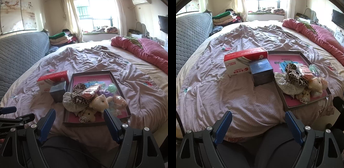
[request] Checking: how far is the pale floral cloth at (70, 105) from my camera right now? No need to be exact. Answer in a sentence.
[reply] From the lens, the pale floral cloth at (70, 105) is about 267 mm away.
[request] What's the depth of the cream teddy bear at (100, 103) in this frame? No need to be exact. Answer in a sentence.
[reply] The camera sees the cream teddy bear at (100, 103) at a depth of 220 mm.
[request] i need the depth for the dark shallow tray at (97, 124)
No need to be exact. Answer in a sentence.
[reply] In this image, the depth of the dark shallow tray at (97, 124) is roughly 228 mm.
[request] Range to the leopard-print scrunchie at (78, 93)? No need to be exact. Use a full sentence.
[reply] The camera's distance to the leopard-print scrunchie at (78, 93) comes out to 269 mm.
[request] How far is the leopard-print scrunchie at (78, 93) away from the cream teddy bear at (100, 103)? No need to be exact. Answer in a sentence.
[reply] The distance of the leopard-print scrunchie at (78, 93) from the cream teddy bear at (100, 103) is about 86 mm.
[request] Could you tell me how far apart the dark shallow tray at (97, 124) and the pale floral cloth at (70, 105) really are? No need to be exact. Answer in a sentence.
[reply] As the crow flies, the dark shallow tray at (97, 124) to the pale floral cloth at (70, 105) is 110 mm.
